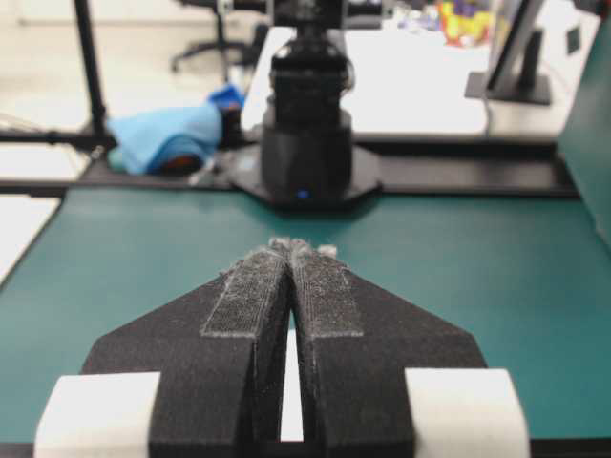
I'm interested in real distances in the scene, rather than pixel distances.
**I want to know how far the point at column 179, row 166 is from the point at column 152, row 245. Answer in a sentence.**
The distance separating the point at column 179, row 166 and the point at column 152, row 245 is roughly 8.8 inches.

**Please identify which of the point at column 430, row 166 and the point at column 152, row 245 is nearest the camera. Answer in a sentence.**
Comparing how far the point at column 430, row 166 and the point at column 152, row 245 are from the camera, the nearer is the point at column 152, row 245.

**Camera distance of the point at column 459, row 302? Answer in a sentence.**
From the viewpoint of this photo, the point at column 459, row 302 is 25.3 inches away.

